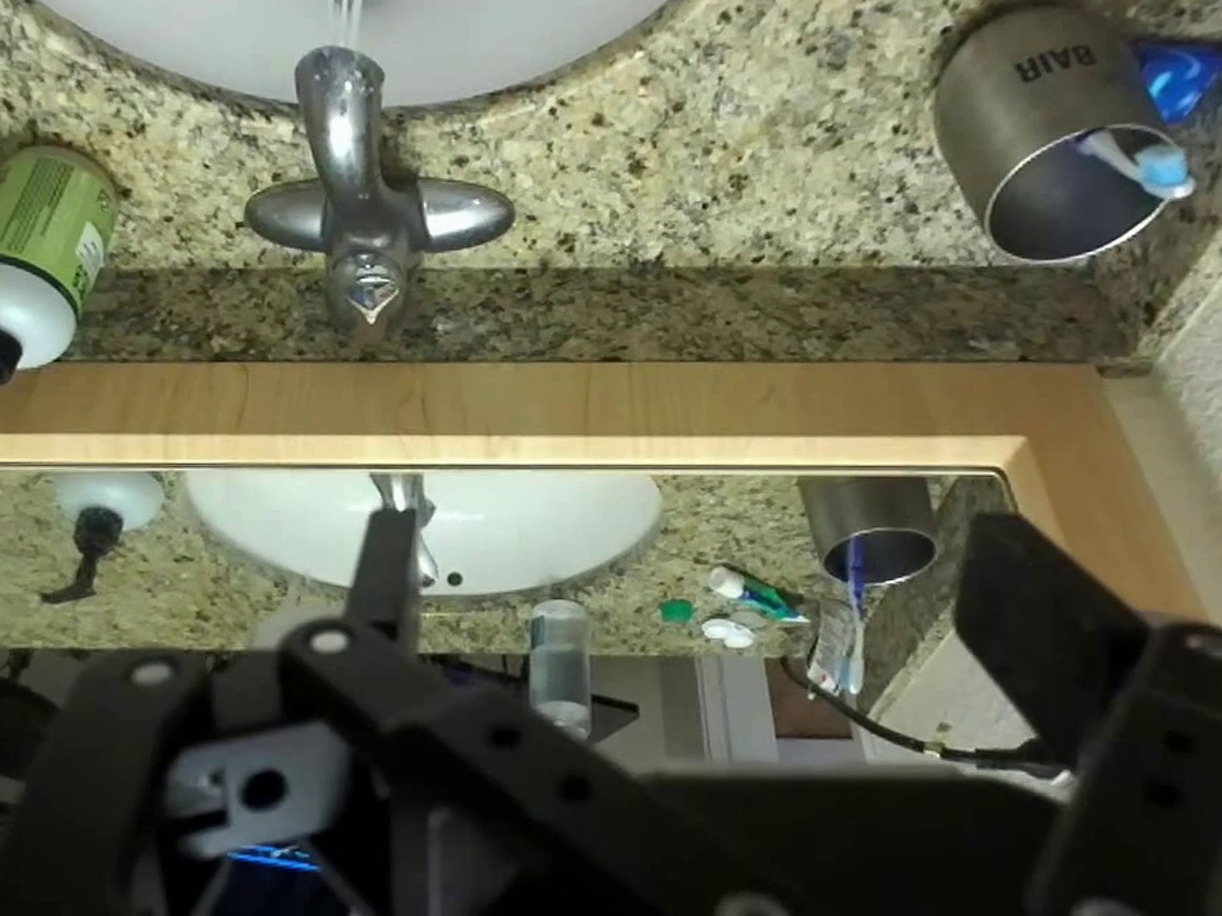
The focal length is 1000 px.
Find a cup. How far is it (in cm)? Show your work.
Pixel: (1040, 102)
Edge pixels: (996, 15), (1108, 249)
Size in pixels = sqrt((1108 - 996)^2 + (249 - 15)^2) = 259 px
Actual size: about 12.3 cm
Distance = focal length * actual size / size in pixels = 1000 * 12.3 / 259 = 47.5 cm
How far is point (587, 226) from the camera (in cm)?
60.9
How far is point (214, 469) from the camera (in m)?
0.56
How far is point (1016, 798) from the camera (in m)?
0.09
